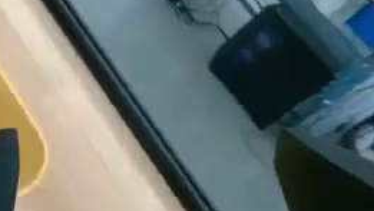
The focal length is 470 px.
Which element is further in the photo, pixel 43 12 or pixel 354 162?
pixel 43 12

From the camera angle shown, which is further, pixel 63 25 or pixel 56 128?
pixel 63 25

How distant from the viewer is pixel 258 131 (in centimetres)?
257.6

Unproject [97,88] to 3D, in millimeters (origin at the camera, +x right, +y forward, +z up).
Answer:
(-97, 491, 19)

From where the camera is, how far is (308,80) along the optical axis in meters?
2.412

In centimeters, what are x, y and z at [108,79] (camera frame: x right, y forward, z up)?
(-8.6, 49.3, 2.8)

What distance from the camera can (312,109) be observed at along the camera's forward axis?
8.422 feet

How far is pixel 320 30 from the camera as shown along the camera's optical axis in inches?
98.37

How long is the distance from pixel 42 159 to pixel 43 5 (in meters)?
0.275

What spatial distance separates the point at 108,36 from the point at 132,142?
1.696 meters

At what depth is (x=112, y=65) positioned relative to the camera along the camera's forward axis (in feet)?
1.662

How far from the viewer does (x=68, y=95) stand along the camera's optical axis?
450 millimetres

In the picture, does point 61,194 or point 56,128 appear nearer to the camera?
point 61,194

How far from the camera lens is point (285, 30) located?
94.46 inches

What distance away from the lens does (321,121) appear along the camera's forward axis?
9.356 ft

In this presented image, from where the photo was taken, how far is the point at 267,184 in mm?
2344

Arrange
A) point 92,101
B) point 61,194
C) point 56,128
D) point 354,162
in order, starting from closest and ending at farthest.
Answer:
point 354,162
point 61,194
point 56,128
point 92,101

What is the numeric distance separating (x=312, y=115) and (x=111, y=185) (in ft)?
7.666

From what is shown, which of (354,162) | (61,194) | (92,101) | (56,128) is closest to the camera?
(354,162)

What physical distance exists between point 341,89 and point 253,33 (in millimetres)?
522

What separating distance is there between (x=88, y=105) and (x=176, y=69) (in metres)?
1.907

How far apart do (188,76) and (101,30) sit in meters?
0.541

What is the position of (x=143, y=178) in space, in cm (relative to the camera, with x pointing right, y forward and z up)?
(-4.4, 46.1, -7.1)
